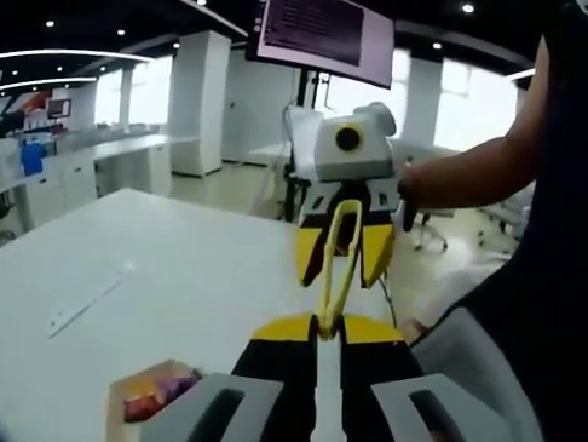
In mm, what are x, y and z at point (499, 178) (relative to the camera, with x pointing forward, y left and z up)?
(251, -265, 52)

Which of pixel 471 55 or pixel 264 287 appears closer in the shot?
pixel 264 287

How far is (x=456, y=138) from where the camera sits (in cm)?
381.6

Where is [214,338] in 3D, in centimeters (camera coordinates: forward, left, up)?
(39.9, 14.2, -20.4)

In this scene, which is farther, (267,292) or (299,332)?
(267,292)

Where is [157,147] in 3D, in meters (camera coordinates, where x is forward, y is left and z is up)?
(2.768, 1.717, 0.874)

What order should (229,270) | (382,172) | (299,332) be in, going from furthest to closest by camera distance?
(229,270) > (382,172) > (299,332)

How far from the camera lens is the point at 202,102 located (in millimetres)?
3741

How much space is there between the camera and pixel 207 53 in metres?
3.44

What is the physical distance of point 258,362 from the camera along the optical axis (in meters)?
0.07

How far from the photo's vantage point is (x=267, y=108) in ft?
14.98

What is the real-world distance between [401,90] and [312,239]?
474.1 centimetres

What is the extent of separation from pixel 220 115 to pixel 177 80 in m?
1.10

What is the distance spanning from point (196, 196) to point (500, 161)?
345.4cm

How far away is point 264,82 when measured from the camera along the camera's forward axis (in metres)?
4.43

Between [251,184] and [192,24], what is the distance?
10.258 ft

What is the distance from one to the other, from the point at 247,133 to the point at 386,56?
430.0 centimetres

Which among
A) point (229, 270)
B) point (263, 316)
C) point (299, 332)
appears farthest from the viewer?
point (229, 270)

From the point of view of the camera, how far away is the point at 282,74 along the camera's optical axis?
14.103 feet

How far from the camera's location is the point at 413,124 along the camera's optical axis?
3.99 metres

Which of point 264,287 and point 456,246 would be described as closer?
point 264,287

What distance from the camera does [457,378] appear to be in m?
0.22

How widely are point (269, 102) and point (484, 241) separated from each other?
432.7 centimetres
